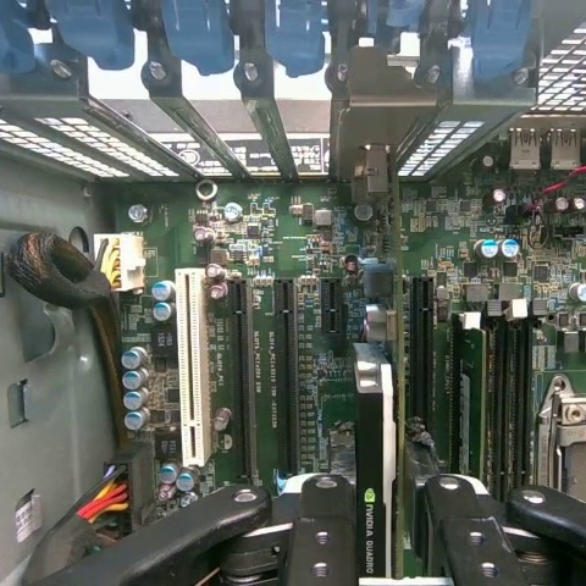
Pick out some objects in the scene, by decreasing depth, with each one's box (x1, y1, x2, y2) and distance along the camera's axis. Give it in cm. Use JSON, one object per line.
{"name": "black cable bundle", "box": [7, 232, 128, 447], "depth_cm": 15.1}
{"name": "blue plastic clip", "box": [466, 0, 532, 83], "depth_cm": 9.6}
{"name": "blue plastic clip", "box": [265, 0, 325, 78], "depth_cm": 9.5}
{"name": "blue plastic clip", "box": [46, 0, 134, 70], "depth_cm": 9.4}
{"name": "blue plastic clip", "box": [162, 0, 234, 76], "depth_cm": 9.3}

